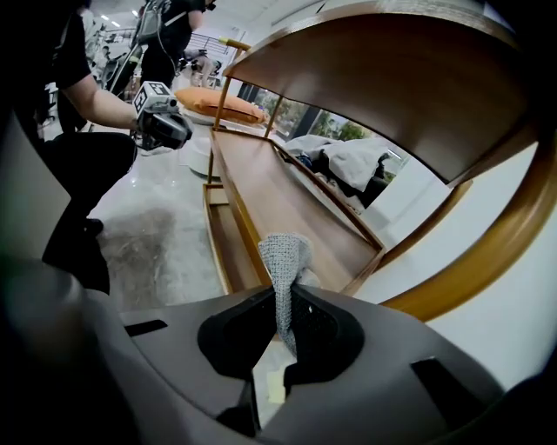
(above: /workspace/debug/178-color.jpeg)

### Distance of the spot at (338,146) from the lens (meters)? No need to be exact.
0.48 m

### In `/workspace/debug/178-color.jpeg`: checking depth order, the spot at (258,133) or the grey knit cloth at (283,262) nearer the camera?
the grey knit cloth at (283,262)

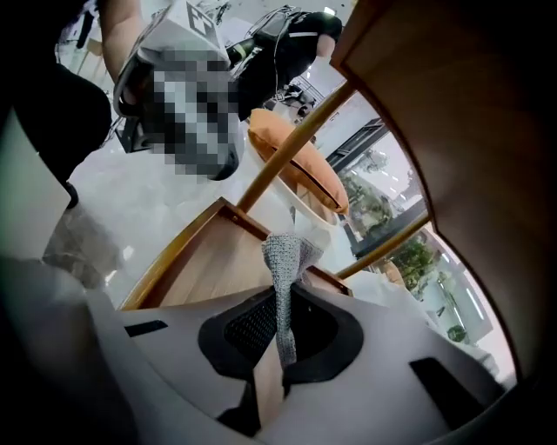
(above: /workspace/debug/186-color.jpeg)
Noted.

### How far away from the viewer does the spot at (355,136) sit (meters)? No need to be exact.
2.24 m

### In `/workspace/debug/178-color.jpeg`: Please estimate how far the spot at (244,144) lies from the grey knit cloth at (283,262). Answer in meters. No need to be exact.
0.47 m

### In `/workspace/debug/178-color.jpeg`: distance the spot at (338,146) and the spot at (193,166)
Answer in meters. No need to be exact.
0.94 m

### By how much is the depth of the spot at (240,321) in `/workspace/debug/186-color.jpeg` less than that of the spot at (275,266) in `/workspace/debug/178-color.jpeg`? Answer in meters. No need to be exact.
0.04 m

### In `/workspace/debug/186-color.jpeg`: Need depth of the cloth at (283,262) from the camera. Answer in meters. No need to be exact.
0.10 m

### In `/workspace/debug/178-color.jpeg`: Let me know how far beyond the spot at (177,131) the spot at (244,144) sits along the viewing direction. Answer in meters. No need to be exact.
0.23 m

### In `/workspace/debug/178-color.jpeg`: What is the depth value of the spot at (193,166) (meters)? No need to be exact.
0.81 m

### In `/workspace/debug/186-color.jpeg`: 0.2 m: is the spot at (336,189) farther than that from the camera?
yep

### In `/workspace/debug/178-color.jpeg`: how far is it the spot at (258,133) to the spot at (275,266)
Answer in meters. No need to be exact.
0.92 m

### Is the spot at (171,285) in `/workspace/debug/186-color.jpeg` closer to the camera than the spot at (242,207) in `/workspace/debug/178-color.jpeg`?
yep

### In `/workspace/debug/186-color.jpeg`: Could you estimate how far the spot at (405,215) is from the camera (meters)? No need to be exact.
0.59 m

